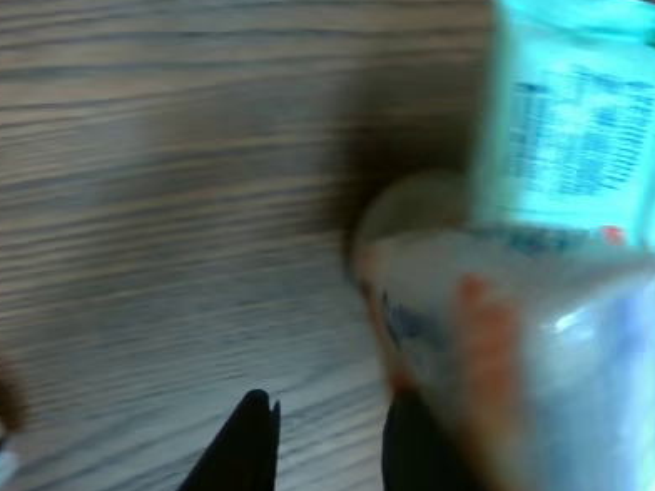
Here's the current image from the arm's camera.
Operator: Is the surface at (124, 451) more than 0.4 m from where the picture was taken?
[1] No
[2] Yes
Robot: 1
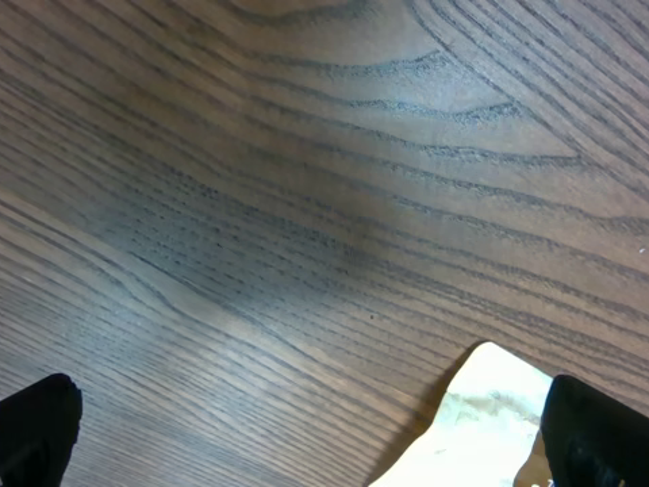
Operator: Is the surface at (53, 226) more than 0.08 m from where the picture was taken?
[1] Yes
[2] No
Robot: 1
